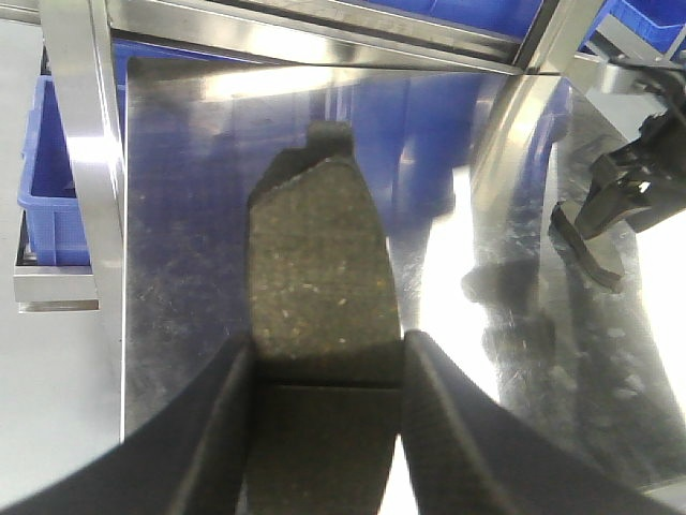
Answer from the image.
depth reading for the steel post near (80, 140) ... 63.9 cm
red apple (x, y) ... Not found
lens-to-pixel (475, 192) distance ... 54.5 cm
